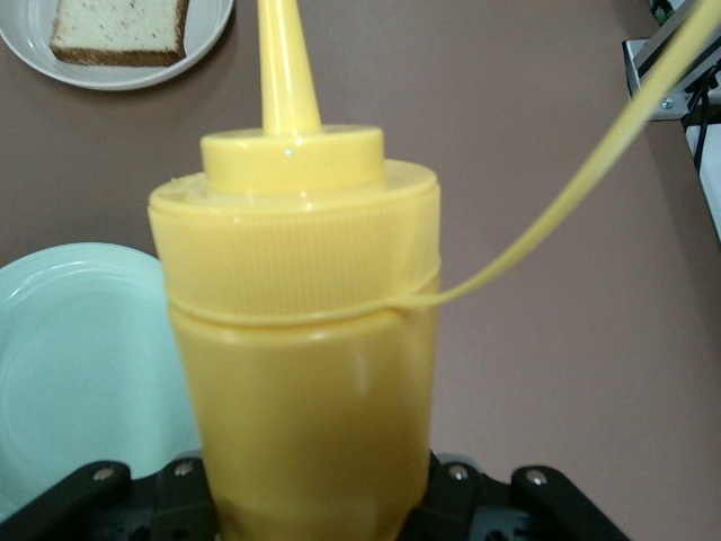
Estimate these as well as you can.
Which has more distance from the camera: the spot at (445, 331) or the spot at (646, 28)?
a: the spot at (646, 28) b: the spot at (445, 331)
a
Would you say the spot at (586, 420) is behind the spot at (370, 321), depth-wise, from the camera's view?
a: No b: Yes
b
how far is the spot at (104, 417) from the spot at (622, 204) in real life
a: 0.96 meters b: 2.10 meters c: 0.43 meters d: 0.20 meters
c
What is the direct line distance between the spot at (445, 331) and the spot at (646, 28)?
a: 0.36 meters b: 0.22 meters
a
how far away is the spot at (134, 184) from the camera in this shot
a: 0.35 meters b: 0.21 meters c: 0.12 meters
a
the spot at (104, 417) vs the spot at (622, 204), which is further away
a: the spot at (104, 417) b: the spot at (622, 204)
b
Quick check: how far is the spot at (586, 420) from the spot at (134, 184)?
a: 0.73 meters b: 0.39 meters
b
